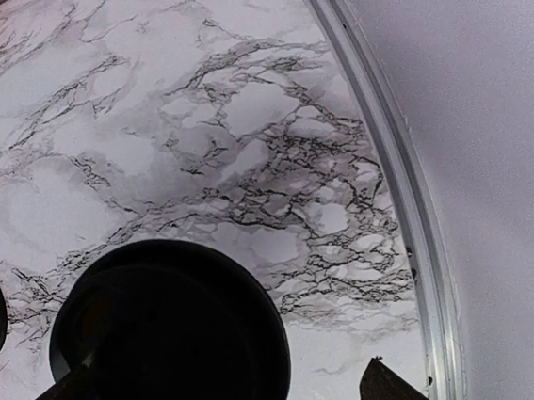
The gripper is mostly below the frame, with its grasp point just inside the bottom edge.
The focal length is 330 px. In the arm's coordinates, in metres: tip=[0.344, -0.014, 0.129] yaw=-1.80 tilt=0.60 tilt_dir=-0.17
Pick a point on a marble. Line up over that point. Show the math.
Marble: pixel (99, 126)
Where the gripper would land: (228, 388)
Error right in the picture ≈ -0.105 m
Error up in the picture ≈ 0.151 m
Picture right, in the arm's axes = (cos(yaw), sin(yaw)) = (cos(-1.80), sin(-1.80)) = (-0.227, -0.974)
Picture up, in the arm's axes = (-sin(yaw), cos(yaw)) = (0.974, -0.227)
Move = error right * picture right + error up * picture up = -0.105 * (-0.227, -0.974) + 0.151 * (0.974, -0.227) = (0.171, 0.068) m
Goal = tip + move = (0.344, -0.014) + (0.171, 0.068) = (0.515, 0.054) m
Distance to move = sqrt(0.171^2 + 0.068^2) = 0.184 m
Lined up already (within 0.02 m)? 0.184 >= 0.02, so no
